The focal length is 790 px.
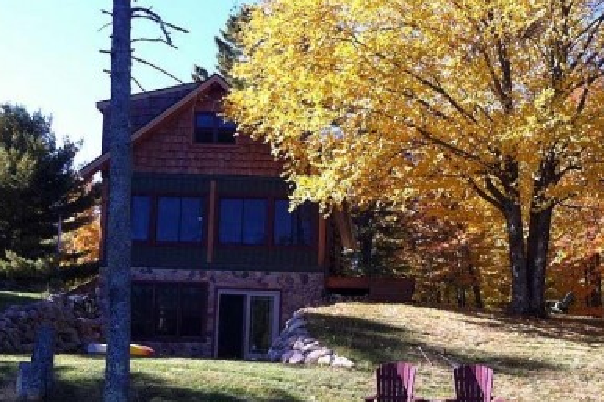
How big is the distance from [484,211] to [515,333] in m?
7.19

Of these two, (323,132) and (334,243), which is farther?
(334,243)

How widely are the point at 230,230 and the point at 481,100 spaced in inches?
338

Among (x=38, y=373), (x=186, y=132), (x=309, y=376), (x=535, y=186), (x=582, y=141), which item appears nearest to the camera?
(x=38, y=373)

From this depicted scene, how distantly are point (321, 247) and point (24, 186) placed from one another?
45.6 ft

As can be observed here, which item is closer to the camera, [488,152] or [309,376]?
[309,376]

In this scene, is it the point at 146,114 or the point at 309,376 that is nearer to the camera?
the point at 309,376

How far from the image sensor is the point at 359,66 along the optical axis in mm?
17282

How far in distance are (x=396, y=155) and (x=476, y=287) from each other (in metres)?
18.5

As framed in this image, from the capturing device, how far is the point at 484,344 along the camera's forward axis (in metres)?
16.0

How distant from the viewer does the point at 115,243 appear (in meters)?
9.60

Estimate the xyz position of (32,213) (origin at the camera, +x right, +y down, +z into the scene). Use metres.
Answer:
(-10.52, 0.50, 31.48)

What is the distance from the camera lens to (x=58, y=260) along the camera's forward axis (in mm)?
29523

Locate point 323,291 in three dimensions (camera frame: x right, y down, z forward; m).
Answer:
(0.59, 2.55, 22.21)

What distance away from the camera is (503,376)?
13676mm

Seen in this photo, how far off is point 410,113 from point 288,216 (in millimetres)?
6212

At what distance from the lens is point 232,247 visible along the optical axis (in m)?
22.7

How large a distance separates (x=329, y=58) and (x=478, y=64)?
3.30 meters

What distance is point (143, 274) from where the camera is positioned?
22729mm

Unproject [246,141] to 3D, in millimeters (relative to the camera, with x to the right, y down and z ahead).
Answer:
(-1596, -1710, 23086)

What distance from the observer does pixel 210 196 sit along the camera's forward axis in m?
22.9

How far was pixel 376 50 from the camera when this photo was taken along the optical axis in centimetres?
1733

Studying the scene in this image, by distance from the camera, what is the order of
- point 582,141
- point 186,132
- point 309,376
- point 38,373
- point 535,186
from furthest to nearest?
point 186,132 > point 535,186 > point 582,141 > point 309,376 > point 38,373
